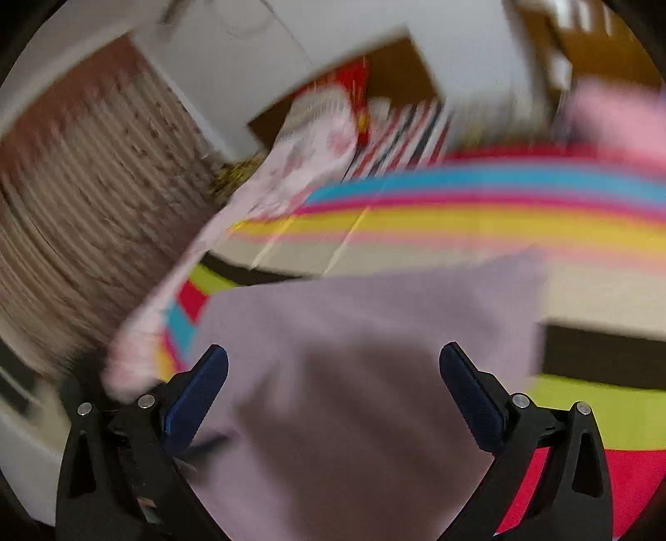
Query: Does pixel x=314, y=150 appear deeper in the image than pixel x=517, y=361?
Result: yes
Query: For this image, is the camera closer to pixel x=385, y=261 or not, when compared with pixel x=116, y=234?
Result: yes
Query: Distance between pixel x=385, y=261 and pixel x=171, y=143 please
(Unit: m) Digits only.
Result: 2.238
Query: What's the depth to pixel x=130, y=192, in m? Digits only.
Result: 1.422
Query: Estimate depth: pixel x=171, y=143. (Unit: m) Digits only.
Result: 1.625
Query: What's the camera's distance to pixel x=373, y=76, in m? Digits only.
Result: 1.076
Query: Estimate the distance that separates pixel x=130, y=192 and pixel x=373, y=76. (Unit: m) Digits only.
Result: 1.850
